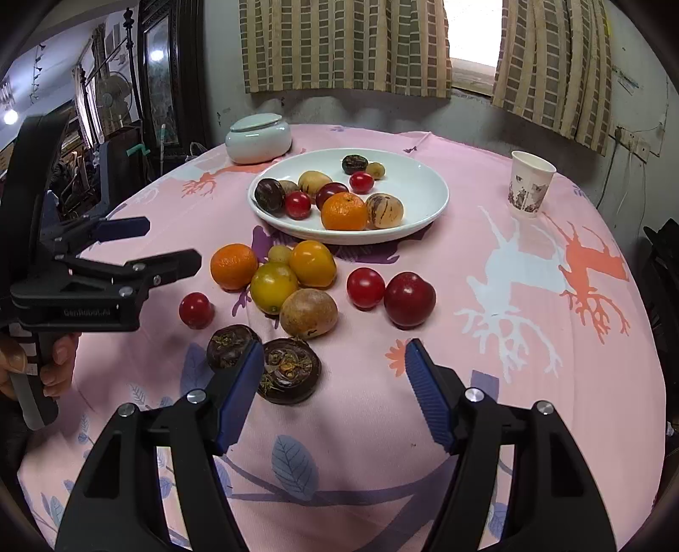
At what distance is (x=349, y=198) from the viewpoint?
24.7cm

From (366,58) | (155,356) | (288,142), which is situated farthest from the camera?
(366,58)

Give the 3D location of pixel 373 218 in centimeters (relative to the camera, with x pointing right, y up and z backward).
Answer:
(3.8, 6.0, -25.9)

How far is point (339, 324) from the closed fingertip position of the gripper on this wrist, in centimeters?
7.4

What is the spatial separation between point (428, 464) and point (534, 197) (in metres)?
0.352

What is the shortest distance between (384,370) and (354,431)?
0.049 m

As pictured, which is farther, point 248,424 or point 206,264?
point 206,264

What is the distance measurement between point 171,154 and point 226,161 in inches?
46.67

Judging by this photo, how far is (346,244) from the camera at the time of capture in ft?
0.823

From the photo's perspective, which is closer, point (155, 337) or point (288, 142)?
point (155, 337)

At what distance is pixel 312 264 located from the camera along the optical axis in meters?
0.214

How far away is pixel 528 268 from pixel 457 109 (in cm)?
85.3

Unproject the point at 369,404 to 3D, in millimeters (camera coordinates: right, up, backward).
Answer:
(22, -83, -157)

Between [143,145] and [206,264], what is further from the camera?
[143,145]

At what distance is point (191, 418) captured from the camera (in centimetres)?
6.2

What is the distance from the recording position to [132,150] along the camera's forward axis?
3.658ft

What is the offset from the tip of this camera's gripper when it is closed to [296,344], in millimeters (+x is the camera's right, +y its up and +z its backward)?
(-28, -8, -39)

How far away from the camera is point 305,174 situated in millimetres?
310

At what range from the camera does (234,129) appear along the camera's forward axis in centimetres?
42.5

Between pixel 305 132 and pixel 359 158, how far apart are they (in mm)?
277

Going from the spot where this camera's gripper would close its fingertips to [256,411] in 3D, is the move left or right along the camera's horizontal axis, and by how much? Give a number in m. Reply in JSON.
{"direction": "left", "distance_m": 0.055}

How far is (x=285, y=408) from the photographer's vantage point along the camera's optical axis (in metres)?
0.156

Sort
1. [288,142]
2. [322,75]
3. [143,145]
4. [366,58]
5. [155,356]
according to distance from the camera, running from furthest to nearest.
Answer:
[143,145]
[322,75]
[366,58]
[288,142]
[155,356]

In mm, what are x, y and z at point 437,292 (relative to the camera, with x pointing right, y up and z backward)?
(90, -13, -221)

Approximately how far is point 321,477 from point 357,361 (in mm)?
87

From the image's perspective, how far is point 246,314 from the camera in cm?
21.3

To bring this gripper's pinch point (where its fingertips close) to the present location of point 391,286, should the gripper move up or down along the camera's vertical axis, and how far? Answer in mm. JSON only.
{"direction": "up", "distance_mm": 30}
